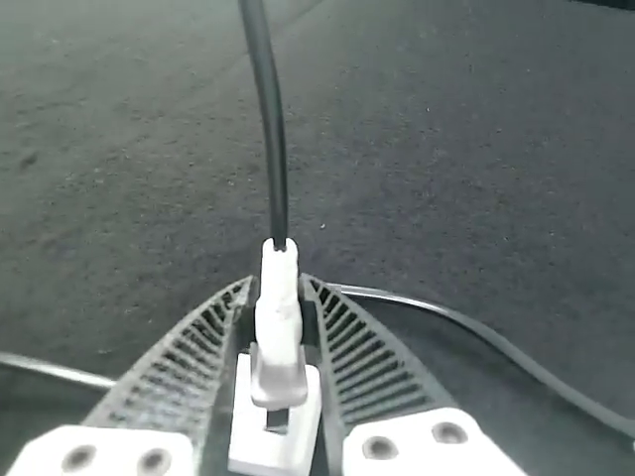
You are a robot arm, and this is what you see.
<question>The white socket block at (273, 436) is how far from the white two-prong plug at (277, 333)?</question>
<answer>4.2 centimeters.</answer>
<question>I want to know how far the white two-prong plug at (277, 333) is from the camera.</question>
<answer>11.8 centimeters.</answer>
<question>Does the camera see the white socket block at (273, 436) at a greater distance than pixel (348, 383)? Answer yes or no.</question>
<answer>Yes.</answer>
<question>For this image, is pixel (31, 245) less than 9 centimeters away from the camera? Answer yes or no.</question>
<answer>No.</answer>
